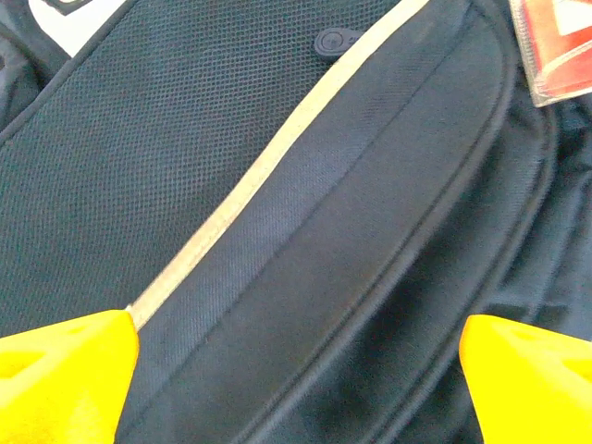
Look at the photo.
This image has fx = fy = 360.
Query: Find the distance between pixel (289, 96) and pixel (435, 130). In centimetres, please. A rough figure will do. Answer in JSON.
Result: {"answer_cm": 6}
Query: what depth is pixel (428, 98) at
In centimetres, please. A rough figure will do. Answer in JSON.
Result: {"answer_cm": 12}
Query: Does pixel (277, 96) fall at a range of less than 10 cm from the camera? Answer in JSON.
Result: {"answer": false}
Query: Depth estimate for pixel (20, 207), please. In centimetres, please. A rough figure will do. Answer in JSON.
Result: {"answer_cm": 15}
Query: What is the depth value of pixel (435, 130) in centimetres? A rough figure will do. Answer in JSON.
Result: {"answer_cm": 12}
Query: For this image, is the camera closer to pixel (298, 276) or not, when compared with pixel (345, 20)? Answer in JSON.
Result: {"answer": true}
